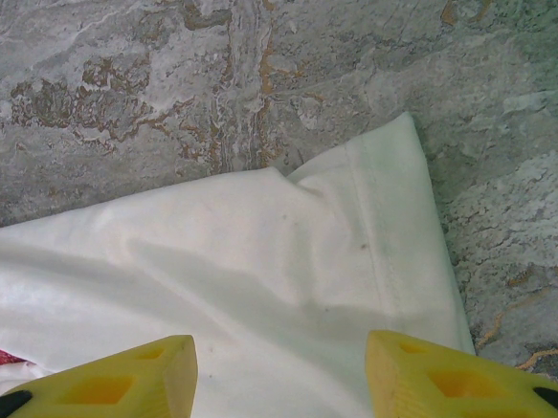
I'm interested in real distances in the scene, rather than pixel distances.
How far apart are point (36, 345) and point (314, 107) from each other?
0.727 feet

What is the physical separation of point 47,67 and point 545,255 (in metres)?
0.26

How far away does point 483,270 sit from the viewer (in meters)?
0.13

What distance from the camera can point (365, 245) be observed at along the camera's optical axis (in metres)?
0.13

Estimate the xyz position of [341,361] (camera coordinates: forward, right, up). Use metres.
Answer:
(0.136, 0.023, -0.056)

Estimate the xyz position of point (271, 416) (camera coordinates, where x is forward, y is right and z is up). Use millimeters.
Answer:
(150, -3, -84)

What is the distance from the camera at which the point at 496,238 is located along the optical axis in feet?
0.42

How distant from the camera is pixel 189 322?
17.1 centimetres

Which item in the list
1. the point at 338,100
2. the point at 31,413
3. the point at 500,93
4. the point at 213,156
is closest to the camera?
the point at 31,413

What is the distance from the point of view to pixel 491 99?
0.12 metres

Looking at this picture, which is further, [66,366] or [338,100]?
[66,366]

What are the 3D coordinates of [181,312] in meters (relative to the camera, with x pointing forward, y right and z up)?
(0.175, -0.046, -0.049)

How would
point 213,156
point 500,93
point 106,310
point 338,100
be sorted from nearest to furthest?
point 500,93 < point 338,100 < point 213,156 < point 106,310

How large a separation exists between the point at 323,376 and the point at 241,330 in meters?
0.04

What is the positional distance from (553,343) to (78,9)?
260mm

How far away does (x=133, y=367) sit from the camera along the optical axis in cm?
7.3

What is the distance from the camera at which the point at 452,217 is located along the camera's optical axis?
133mm

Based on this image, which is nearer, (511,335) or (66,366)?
(511,335)

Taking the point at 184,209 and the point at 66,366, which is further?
the point at 66,366

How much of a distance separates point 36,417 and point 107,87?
17.7 cm

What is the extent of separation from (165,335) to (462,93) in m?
0.16

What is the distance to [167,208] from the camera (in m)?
0.18

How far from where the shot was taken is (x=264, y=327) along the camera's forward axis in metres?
0.15
